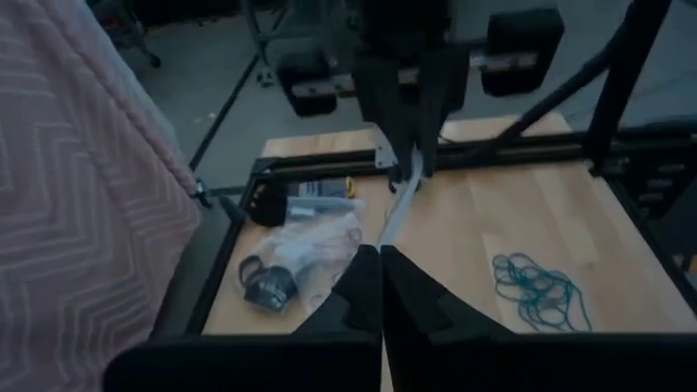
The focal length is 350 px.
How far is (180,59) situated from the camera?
3947mm

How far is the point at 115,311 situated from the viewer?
3.742ft

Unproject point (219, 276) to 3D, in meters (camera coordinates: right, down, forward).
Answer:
(-0.241, 0.141, 0.646)

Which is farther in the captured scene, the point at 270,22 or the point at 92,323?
the point at 270,22

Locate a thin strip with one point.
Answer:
[402, 207]

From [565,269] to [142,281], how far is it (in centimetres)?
131.4

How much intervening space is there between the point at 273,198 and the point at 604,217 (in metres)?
0.625

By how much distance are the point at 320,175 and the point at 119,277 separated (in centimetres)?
85.1

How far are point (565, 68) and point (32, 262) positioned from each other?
3014 millimetres

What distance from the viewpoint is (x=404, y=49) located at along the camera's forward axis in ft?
0.770

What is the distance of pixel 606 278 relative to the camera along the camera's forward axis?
0.525 meters

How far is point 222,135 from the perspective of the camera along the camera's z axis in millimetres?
2556

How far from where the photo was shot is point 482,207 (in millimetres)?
668

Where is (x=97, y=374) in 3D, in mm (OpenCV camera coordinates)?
(-771, 533, 1062)

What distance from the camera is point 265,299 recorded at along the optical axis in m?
0.567

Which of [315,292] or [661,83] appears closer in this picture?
[315,292]

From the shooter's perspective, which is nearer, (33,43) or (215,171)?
(33,43)

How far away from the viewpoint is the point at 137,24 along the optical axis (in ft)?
13.511
